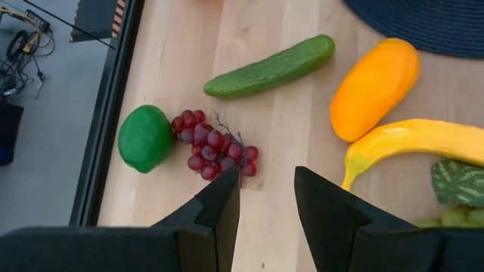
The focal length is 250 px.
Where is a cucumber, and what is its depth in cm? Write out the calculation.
Pixel: (288, 65)
Opposite edges: (212, 96), (334, 46)
Size in pixels = sqrt((334 - 212)**2 + (96 - 46)**2) = 132 px
Real size ~ 15.5 cm
Depth = focal length * real size / size in pixels = 250 * 15.5 / 132 = 29.4 cm
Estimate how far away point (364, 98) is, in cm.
22.7
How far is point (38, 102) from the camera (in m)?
1.86
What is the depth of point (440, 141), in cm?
21.5
